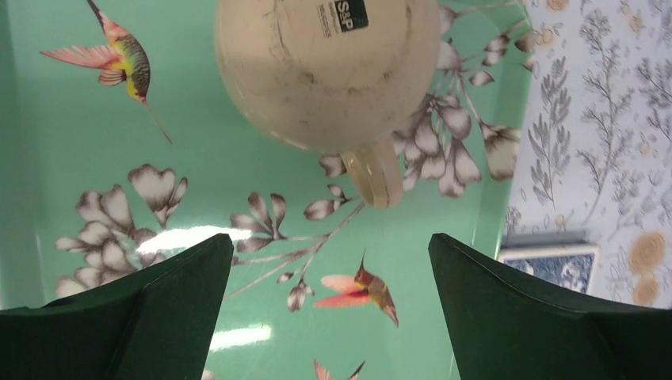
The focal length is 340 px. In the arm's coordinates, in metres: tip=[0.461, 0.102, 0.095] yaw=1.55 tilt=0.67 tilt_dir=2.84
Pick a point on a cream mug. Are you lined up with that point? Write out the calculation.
Cream mug: pixel (327, 61)
Spot straight below the gripper: (308, 195)
Error right in the picture ≈ -0.004 m
Error up in the picture ≈ 0.070 m
Picture right, in the arm's axes = (cos(yaw), sin(yaw)) = (cos(1.55), sin(1.55)) = (0.021, 1.000)
Picture up, in the arm's axes = (-sin(yaw), cos(yaw)) = (-1.000, 0.021)
Move = error right × picture right + error up × picture up = -0.004 × (0.021, 1.000) + 0.070 × (-1.000, 0.021) = (-0.070, -0.003) m
New position = tip + move = (0.461, 0.102) + (-0.070, -0.003) = (0.391, 0.099) m
Length of the move = √((-0.070)² + (-0.003)²) = 0.070 m
Lined up (within 0.02 m)? 0.070 ≥ 0.02, so no
